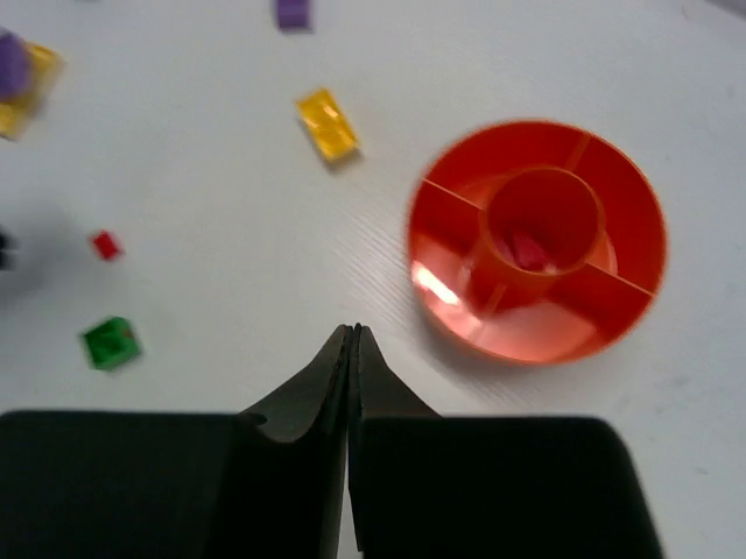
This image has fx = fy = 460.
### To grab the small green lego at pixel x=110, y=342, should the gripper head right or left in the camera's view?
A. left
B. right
A

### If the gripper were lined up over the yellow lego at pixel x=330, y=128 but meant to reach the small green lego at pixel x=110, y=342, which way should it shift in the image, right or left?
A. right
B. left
B

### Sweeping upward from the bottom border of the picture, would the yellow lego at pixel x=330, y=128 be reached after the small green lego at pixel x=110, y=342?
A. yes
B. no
A

